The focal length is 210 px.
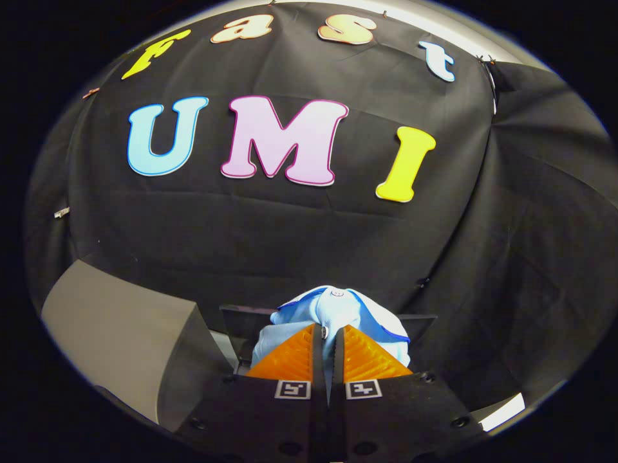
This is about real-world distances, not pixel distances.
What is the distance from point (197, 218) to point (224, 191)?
6.04 inches

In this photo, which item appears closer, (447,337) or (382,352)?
(382,352)

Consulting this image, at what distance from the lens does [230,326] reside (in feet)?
0.981

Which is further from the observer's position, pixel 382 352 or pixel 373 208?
pixel 373 208

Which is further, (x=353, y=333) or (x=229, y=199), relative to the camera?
(x=229, y=199)

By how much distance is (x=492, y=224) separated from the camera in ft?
1.950

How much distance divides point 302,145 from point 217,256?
21.83 inches

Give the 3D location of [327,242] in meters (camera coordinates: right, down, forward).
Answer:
(0.069, 0.047, 0.772)

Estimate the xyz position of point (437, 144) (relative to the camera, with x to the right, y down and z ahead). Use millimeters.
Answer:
(457, -377, 605)

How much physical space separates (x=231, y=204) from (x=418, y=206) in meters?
0.679

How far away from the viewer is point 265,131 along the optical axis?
1.878ft

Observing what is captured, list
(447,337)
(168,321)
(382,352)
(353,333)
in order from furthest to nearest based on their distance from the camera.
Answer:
(447,337)
(168,321)
(353,333)
(382,352)

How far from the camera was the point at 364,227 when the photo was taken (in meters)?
0.752

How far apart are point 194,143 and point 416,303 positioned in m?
1.264

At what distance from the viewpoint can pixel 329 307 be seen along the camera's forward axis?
14.8cm

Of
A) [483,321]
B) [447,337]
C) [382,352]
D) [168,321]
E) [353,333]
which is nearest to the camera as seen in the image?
[382,352]

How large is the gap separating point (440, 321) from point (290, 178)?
37.91 inches

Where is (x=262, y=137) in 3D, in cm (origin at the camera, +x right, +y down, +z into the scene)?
(-15.0, -33.3, 58.1)

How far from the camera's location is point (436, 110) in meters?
0.539

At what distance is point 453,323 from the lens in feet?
2.268

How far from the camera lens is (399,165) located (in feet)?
2.122

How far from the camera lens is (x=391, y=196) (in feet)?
2.300

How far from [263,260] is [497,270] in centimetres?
91.7
